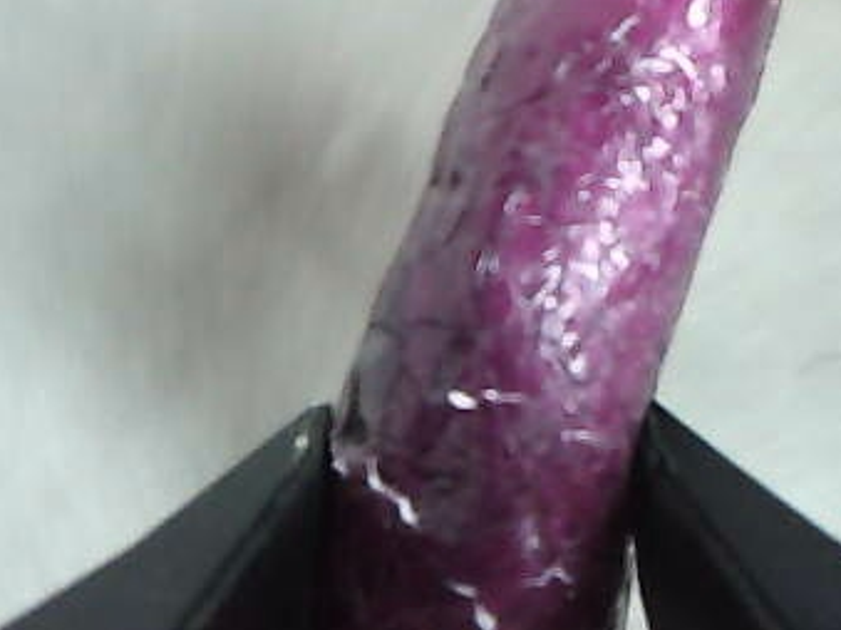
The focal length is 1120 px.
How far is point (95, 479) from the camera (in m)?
0.37
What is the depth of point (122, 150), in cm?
39.7
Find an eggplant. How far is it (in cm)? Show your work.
Location: (497, 395)
Opposite edges: (422, 194), (693, 264)
Size in the image = √((693 − 422)² + (264 − 194)²) = 280 px
True size ≈ 2.8 cm
Depth = focal length × true size ÷ size in the image = 1120 × 2.8 ÷ 280 = 11.2 cm
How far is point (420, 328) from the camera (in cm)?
10.8
